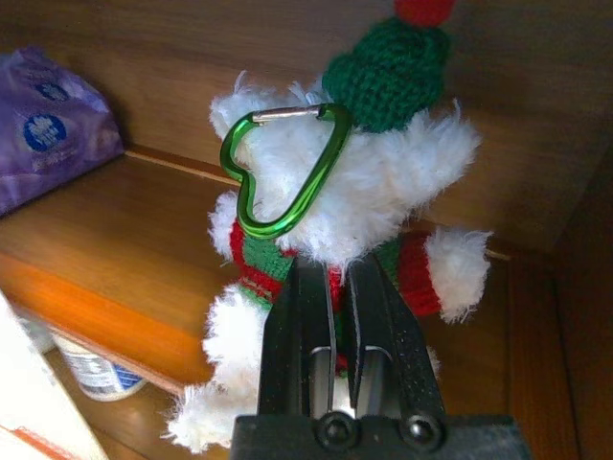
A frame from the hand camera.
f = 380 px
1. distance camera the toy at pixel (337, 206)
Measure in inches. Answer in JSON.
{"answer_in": 3.7}
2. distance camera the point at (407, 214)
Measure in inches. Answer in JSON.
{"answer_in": 4.1}
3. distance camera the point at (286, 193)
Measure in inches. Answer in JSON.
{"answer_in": 3.8}
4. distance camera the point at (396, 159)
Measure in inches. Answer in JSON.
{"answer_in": 3.8}
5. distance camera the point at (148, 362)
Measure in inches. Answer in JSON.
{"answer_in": 6.4}
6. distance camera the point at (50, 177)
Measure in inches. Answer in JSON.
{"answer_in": 10.8}
